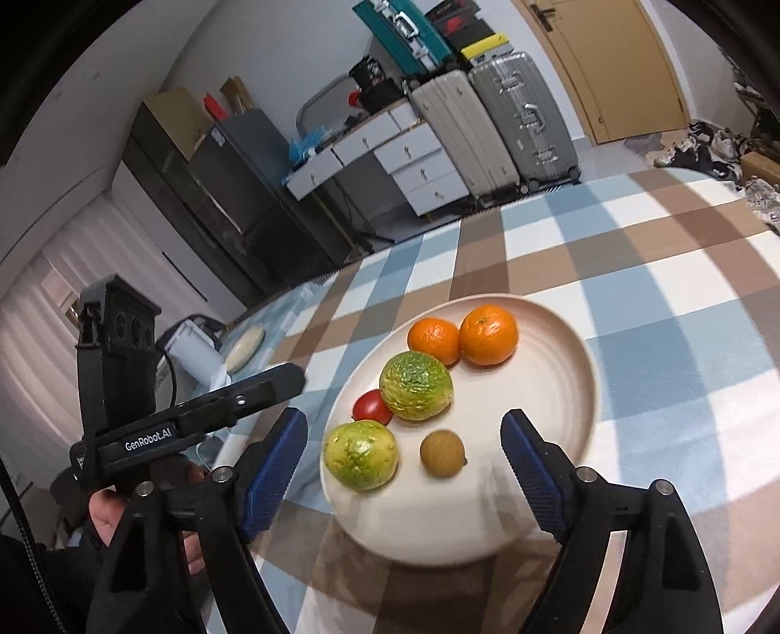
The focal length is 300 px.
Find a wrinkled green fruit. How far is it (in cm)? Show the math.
Pixel: (416, 386)
Edges: (382, 399), (449, 371)
Apparent size = sqrt((449 - 382)^2 + (399 - 371)^2) = 73 px
Real size ≈ 4.9 cm
Depth = focal length * real size / apparent size = 300 * 4.9 / 73 = 20.1 cm
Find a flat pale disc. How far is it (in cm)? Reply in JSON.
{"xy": [246, 342], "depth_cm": 88.3}
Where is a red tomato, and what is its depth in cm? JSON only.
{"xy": [372, 407], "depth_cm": 22.1}
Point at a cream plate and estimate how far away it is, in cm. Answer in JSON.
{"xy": [561, 371], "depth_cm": 17.3}
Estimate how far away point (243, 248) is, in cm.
216.8
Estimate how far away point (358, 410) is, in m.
0.225
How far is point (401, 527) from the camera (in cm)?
15.9
